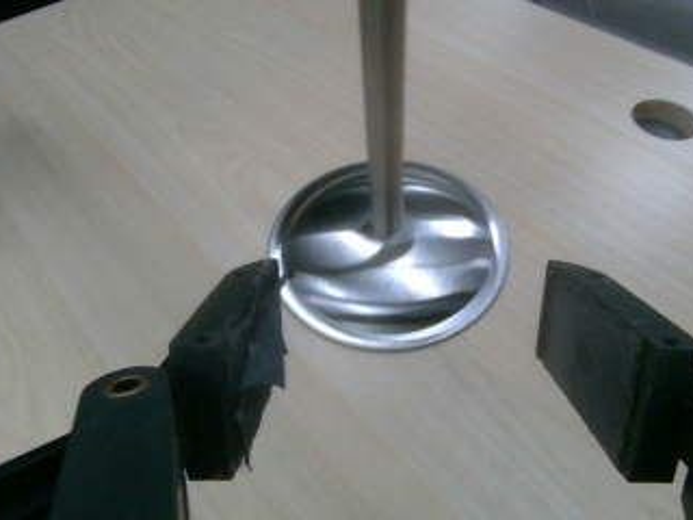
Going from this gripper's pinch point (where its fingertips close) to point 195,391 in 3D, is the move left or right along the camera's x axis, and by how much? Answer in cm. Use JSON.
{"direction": "left", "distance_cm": 3.6}

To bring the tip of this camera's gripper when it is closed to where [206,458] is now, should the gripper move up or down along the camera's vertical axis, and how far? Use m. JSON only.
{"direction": "down", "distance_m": 0.024}

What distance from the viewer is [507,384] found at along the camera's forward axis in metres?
0.234

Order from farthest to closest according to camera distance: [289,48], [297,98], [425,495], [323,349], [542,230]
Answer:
[289,48] → [297,98] → [542,230] → [323,349] → [425,495]

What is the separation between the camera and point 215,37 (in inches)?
17.60

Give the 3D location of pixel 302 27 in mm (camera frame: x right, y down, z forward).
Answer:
(-42, -222, 448)

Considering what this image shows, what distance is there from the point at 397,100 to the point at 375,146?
26 millimetres

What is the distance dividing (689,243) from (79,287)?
373mm

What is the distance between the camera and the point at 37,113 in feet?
1.299

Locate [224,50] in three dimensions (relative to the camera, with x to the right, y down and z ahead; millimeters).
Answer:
(-111, -191, 433)

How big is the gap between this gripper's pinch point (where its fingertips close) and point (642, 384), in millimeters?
55

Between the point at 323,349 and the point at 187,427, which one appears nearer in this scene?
the point at 187,427

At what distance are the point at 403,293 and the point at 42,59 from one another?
41.2 cm

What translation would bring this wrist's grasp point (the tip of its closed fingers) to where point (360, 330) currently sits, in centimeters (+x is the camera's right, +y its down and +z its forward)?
(-0.6, 3.2, 14.3)

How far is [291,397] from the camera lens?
9.46 inches

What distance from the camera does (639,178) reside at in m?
0.310

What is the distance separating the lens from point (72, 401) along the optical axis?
24.9cm

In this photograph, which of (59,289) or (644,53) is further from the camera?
(644,53)

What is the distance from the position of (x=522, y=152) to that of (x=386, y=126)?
16.0cm

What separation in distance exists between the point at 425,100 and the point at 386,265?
0.166 m

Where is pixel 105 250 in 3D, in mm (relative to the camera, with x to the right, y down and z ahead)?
(-154, -6, 307)

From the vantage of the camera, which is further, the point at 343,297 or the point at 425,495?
the point at 343,297

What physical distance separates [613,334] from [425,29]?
425 millimetres

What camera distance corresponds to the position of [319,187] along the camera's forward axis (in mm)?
318

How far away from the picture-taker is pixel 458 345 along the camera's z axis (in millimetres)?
249

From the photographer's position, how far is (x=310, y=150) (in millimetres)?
347

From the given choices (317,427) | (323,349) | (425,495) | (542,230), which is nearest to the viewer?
(425,495)
